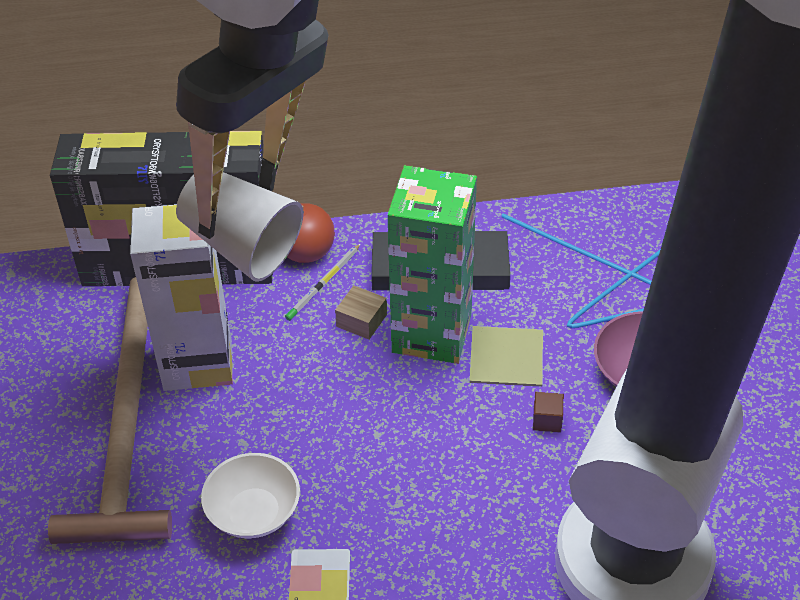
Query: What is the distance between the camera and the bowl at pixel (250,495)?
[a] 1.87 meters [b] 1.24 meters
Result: [b] 1.24 meters
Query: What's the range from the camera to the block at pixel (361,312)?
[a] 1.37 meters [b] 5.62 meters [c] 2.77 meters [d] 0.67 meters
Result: [a] 1.37 meters
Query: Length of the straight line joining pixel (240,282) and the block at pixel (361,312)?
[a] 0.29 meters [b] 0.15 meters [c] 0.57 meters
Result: [b] 0.15 meters
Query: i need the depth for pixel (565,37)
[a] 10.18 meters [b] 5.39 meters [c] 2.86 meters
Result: [c] 2.86 meters
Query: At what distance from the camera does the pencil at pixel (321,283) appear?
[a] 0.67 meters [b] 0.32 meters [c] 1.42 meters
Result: [c] 1.42 meters
